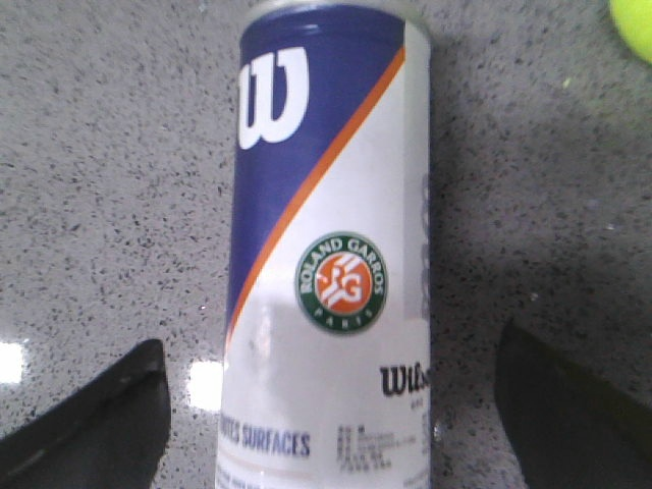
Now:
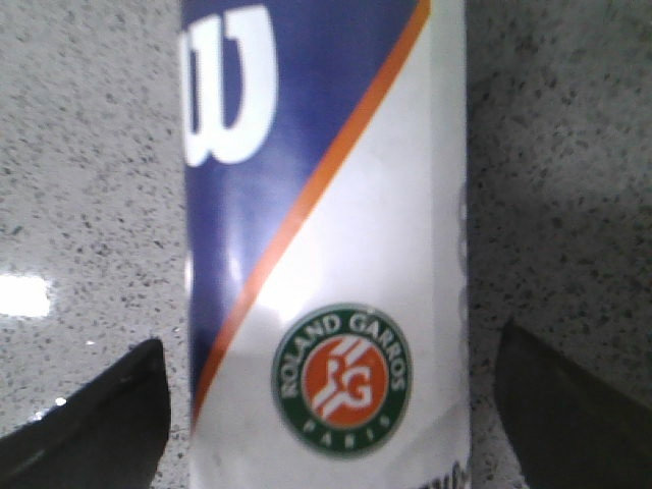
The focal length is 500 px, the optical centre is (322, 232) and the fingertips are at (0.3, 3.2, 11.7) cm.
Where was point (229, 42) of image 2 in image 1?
[279, 68]
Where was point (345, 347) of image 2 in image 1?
[344, 260]
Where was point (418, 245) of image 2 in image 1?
[394, 201]
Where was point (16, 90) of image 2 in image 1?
[91, 119]
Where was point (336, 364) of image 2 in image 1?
[338, 271]
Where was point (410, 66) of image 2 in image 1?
[392, 89]
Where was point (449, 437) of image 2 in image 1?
[413, 339]
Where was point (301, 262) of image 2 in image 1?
[318, 203]
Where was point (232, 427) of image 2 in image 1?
[265, 316]
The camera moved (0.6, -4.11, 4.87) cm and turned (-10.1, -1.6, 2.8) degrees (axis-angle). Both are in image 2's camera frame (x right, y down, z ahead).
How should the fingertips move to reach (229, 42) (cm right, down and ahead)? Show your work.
Same point in image 1: (279, 68)
Lens distortion: small
Without the rotation = (279, 68) rotated by (10.1, 1.6, -2.8) degrees = (279, -34)
Disparity in y = -34 - 42 = -76 px
Pixels from centre = -34 - 232 = -266 px
Depth = (focal length * move down - pixels from centre * move ahead) / disparity = (500 * (-4.11) - (-266) * 4.87) / (-76) = (-2055 - (-1295.42)) / (-76) = -759.58 / (-76) = 10.0 cm
Right of the camera = (x - centre x) * depth / focal length = (229 - 322) * 10.0 / 500 = -1.9 cm
Down from the camera = (y - centre y) * depth / focal length = (42 - 232) * 10.0 / 500 = -3.8 cm
From the fingertips = (right, down, depth) - fingertips = (-1.9, -3.8, 10.0) - (0.3, 3.2, 11.7) = (-2.2, -7.0, -1.7) cm
Would closing now pinch that exact spot? no
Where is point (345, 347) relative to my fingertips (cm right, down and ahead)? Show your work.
Same point in image 1: (344, 260)
Lens distortion: small
Without the rotation = (344, 260) rotated by (10.1, 1.6, -2.8) degrees = (357, 170)
Disparity in y = 170 - 347 = -177 px
Pixels from centre = 170 - 232 = -62 px
Depth = (focal length * move down - pixels from centre * move ahead) / disparity = (500 * (-4.11) - (-62) * 4.87) / (-177) = (-2055 - (-301.94)) / (-177) = -1753.06 / (-177) = 9.9 cm
Right of the camera = (x - centre x) * depth / focal length = (345 - 322) * 9.9 / 500 = 0.5 cm
Down from the camera = (y - centre y) * depth / focal length = (347 - 232) * 9.9 / 500 = 2.3 cm
From the fingertips = (right, down, depth) - fingertips = (0.5, 2.3, 9.9) - (0.3, 3.2, 11.7) = (0.2, -0.9, -1.8) cm
Would closing now pinch that exact spot? maybe
